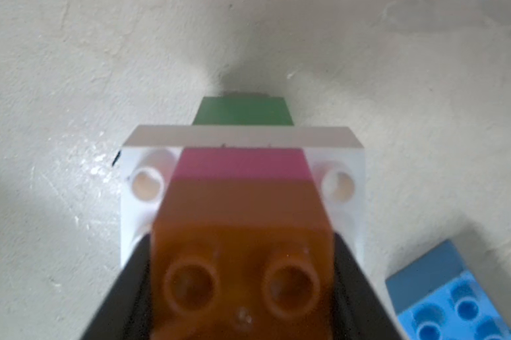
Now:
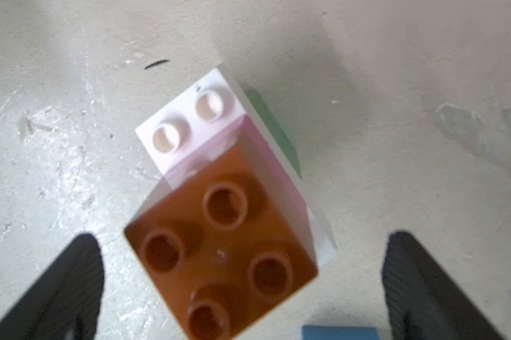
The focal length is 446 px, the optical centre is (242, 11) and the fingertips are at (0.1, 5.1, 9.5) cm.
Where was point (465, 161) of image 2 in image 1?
[436, 43]
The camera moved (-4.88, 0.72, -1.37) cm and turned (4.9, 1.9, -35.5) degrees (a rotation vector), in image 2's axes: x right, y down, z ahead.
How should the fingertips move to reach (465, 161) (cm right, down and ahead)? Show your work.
In image 1: (436, 43)
Lens distortion: small
With the camera's turn undone = (436, 43) rotated by (-4.9, -1.9, 35.5) degrees = (357, 182)
Disparity in x = 357 - 465 = -108 px
Pixels from centre = 357 - 242 = 115 px
Depth = (focal length * move right - pixels from centre * move ahead) / disparity = (446 * (-4.88) - 115 * (-1.37)) / (-108) = (-2176.48 - (-157.55)) / (-108) = -2018.93 / (-108) = 18.7 cm
Right of the camera ~ 9.4 cm
Down from the camera ~ 5.9 cm
From the fingertips = (right, down, depth) - fingertips = (9.4, 5.9, 18.7) - (0.1, 5.1, 9.5) = (9.3, 0.8, 9.2) cm
Between the fingers? no
